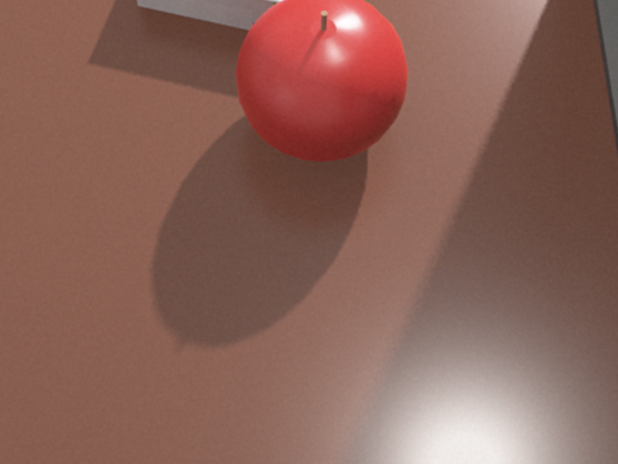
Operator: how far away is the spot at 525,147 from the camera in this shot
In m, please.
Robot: 0.504 m
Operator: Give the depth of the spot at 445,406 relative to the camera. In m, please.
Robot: 0.449 m
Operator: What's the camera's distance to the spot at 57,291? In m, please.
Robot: 0.469 m
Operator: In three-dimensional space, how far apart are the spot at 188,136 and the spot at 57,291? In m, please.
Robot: 0.094 m
